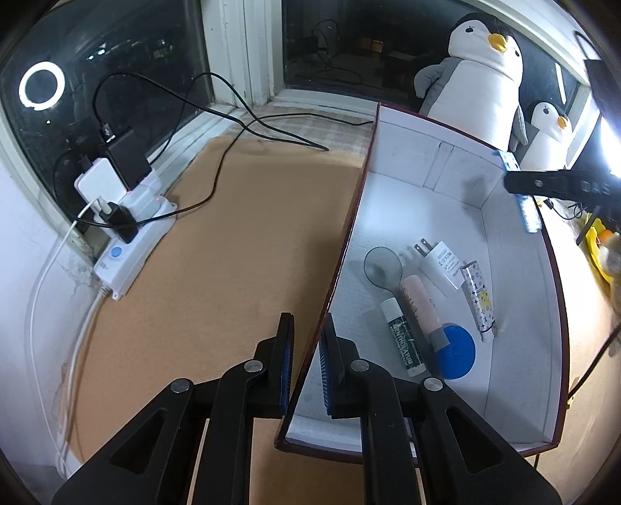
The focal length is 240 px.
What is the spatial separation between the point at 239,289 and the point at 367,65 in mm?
463

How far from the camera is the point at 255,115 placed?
15.46 inches

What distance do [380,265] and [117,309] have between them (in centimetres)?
28.3

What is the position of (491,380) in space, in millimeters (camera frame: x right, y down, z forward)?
(182, 120, 158)

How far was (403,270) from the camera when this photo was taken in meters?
0.22

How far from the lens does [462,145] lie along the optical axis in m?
0.22

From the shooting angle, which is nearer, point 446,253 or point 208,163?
point 446,253

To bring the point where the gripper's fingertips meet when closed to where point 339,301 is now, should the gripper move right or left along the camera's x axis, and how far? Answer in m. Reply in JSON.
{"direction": "right", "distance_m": 0.030}

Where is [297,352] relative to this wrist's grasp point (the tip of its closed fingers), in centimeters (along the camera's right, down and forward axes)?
(-0.7, 4.3, 5.5)

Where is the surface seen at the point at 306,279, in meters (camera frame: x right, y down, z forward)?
(0.000, 0.020, 0.221)

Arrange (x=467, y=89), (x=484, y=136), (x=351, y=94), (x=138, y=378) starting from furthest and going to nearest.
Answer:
(x=351, y=94) → (x=484, y=136) → (x=467, y=89) → (x=138, y=378)

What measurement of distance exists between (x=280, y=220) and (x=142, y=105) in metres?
0.29

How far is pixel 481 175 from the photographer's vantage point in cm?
23.6

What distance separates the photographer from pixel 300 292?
21.4cm

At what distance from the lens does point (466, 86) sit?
21.6cm

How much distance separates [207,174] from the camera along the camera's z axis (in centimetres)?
30.1

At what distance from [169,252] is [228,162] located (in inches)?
6.33

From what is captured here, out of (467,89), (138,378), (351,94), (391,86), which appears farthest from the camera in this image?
(351,94)

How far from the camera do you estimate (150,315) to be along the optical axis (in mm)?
195

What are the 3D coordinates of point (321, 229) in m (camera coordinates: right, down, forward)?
(0.016, -0.030, 0.251)

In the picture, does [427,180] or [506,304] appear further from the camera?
[427,180]

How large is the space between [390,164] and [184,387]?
1.033ft

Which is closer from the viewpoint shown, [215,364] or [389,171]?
[215,364]

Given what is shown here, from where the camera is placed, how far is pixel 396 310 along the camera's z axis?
0.629ft

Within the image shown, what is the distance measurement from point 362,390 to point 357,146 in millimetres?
355

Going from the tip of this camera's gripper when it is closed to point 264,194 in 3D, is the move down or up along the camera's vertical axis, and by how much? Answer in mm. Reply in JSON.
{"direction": "up", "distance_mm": 112}

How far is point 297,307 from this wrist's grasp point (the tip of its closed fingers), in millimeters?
77
